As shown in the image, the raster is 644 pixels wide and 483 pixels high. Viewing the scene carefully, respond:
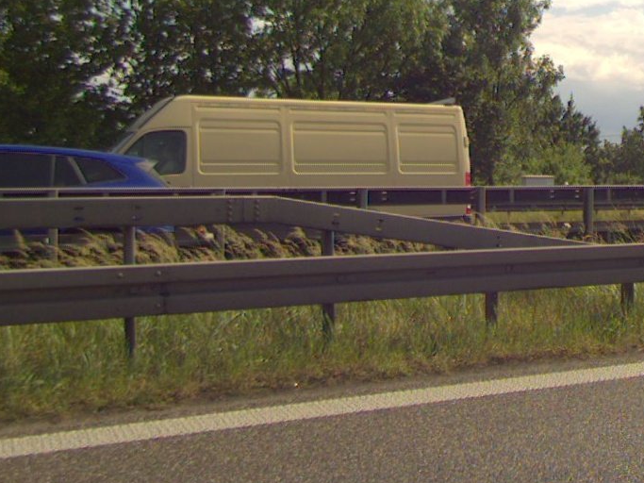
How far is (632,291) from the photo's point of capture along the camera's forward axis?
788cm

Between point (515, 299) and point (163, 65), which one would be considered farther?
point (163, 65)

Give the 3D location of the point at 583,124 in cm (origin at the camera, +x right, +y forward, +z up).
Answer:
(2046, 7096, 866)

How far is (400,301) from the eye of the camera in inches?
310

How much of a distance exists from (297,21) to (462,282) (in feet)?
74.9

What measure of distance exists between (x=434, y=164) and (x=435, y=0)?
60.7 feet

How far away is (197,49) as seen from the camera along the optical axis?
30098 mm

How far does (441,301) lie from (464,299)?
0.31m

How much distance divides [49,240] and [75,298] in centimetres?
241

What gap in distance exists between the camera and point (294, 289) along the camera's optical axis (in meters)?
6.56

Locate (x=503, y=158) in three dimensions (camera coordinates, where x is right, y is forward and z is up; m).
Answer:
(3.20, 16.18, 1.38)

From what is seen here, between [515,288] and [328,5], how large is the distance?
80.7 feet

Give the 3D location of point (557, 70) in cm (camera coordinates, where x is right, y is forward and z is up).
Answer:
(853, 3277, 594)

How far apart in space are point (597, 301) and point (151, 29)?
2391 cm

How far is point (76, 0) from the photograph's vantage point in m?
28.9

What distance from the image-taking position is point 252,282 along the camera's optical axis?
6375 millimetres

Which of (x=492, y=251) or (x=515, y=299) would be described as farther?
(x=515, y=299)

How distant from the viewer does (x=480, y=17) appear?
3321cm

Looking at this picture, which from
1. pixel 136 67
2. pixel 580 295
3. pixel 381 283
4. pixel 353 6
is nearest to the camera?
pixel 381 283

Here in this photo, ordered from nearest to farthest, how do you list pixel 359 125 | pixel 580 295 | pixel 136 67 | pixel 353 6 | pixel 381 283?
pixel 381 283 → pixel 580 295 → pixel 359 125 → pixel 353 6 → pixel 136 67

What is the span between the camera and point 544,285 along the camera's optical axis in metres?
8.35

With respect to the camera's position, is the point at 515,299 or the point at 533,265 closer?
the point at 533,265

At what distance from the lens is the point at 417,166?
51.4 ft
